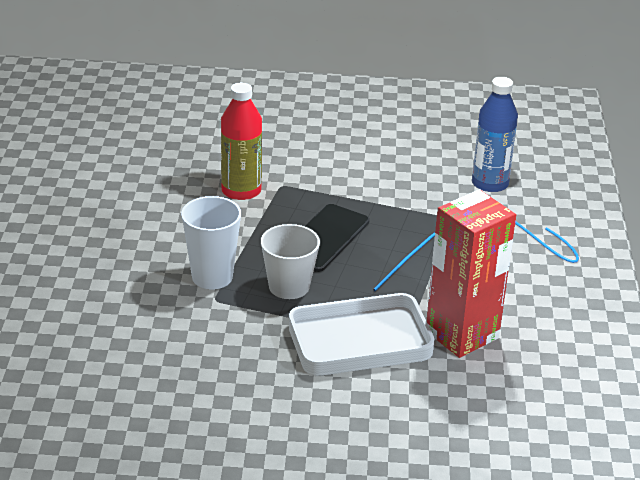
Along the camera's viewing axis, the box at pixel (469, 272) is 176 cm out.
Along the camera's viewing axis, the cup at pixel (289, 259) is 187 cm out.
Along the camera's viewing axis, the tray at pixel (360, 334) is 187 cm out.
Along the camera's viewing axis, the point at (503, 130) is 209 cm out.
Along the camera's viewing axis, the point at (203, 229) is 187 cm out.
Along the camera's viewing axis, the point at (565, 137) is 230 cm out.
